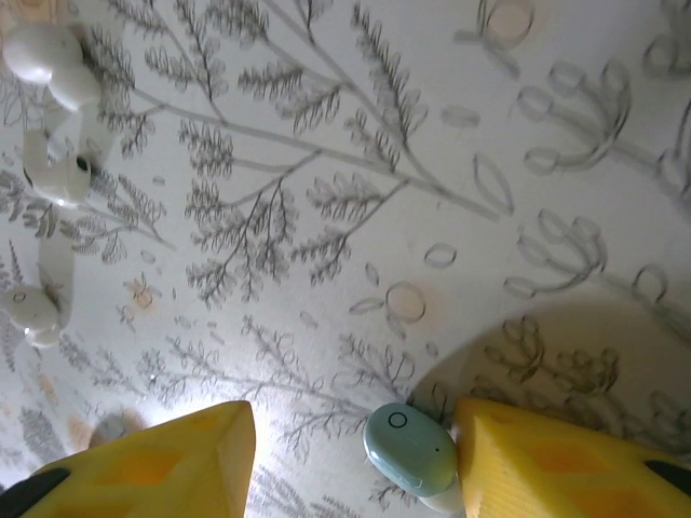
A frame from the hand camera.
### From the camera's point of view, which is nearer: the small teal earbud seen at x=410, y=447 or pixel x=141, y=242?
The small teal earbud seen at x=410, y=447.

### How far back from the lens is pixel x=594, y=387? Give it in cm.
7.7 cm.

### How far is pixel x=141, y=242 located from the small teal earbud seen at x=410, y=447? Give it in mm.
100 mm.

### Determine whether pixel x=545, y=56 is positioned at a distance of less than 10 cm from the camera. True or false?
True.

